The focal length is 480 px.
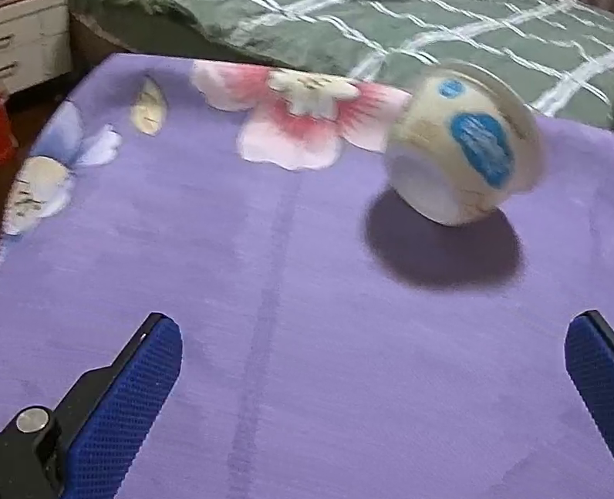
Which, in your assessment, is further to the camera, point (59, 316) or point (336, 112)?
point (336, 112)

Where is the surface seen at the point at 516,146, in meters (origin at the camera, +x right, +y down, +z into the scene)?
(0.103, -0.049, 0.214)

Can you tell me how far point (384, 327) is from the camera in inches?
8.23

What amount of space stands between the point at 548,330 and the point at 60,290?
0.23 m

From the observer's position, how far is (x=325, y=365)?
0.631 feet

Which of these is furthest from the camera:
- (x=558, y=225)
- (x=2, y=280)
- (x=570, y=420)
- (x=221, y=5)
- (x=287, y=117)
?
(x=221, y=5)

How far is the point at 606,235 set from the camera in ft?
0.86

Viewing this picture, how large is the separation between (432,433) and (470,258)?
10.6 centimetres

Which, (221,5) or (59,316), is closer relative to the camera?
(59,316)

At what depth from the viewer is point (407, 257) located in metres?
0.24

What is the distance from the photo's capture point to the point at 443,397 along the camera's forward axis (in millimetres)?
183

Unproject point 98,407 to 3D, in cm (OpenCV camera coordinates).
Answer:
(-3.9, 3.0, 7.9)

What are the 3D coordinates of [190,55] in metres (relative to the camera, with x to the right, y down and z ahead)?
(-0.301, -0.470, 1.081)

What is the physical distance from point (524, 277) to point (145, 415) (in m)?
0.21

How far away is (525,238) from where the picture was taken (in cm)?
25.6

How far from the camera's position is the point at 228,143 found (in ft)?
0.97

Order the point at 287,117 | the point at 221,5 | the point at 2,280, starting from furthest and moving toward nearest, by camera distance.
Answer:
the point at 221,5, the point at 287,117, the point at 2,280

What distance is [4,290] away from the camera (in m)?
0.20

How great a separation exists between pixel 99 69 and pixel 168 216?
164 millimetres

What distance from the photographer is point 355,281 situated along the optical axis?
0.23 m

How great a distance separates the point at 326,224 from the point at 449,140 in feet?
0.26

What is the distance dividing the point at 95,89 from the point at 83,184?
0.340ft

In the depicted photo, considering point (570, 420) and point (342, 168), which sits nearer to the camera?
point (570, 420)
